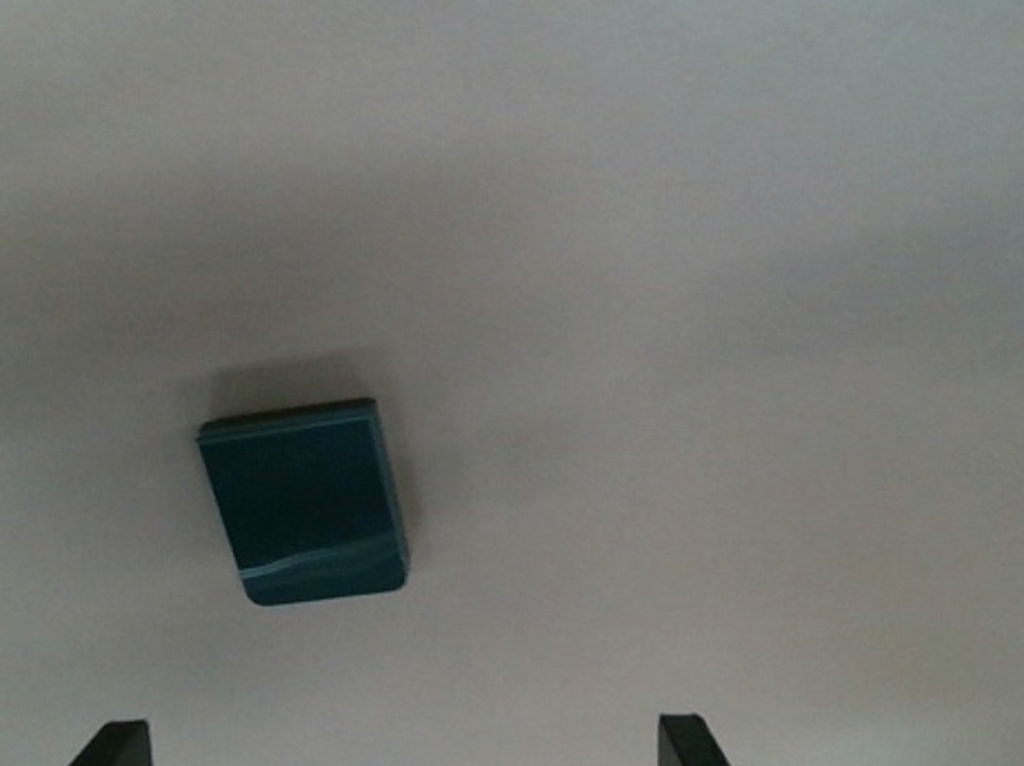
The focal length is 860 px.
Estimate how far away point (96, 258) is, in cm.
32.6
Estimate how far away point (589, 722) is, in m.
0.405
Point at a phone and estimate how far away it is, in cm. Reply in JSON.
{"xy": [305, 505], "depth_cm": 34.4}
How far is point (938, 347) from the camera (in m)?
0.326
